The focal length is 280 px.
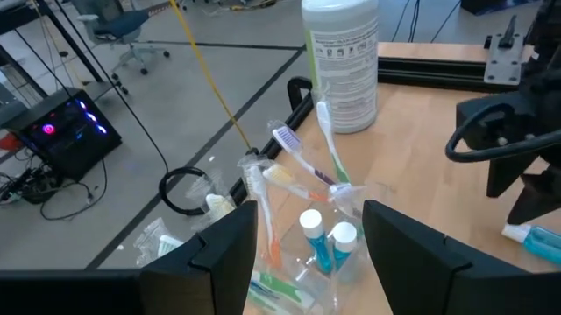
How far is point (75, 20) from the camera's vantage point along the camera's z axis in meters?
2.935

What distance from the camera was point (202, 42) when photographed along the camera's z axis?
3350 millimetres

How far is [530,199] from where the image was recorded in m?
0.263

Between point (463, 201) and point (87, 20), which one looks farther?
point (87, 20)

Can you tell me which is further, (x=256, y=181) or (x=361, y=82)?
(x=361, y=82)

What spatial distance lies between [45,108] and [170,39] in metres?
2.195

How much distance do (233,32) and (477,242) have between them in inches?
137.98

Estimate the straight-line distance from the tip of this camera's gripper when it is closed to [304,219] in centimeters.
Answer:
17.6

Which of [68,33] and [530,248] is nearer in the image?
[530,248]

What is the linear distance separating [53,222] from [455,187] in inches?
85.13

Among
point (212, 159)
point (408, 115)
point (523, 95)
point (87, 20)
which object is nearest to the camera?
point (523, 95)

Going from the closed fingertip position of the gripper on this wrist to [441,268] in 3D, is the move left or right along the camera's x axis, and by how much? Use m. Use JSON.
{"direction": "right", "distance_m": 0.024}

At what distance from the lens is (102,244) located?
152.3 centimetres

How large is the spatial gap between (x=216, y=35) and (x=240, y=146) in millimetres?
2172

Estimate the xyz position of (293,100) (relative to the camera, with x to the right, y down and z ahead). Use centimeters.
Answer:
(2.2, -12.8, 60.6)

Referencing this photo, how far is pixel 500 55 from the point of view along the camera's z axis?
0.522m

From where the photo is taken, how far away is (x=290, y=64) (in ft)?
8.223

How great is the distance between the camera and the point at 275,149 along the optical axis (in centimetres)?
49.1

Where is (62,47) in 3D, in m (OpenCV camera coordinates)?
(-2.101, -1.078, 2.681)

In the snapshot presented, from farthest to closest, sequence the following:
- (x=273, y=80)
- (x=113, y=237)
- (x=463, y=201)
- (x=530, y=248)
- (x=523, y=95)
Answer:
(x=273, y=80)
(x=113, y=237)
(x=463, y=201)
(x=530, y=248)
(x=523, y=95)

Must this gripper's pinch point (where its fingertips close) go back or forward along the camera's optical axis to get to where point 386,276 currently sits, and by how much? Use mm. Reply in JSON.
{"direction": "back", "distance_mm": 22}

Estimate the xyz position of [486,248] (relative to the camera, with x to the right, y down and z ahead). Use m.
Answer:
(0.229, 0.098, 0.315)

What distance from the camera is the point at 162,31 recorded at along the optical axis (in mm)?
3930

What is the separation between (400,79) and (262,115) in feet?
5.059

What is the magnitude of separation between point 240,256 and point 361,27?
37.2 cm

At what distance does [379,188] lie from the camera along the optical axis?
403mm

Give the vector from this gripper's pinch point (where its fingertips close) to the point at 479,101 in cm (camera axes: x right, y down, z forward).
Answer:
(16.8, -7.2, 14.4)
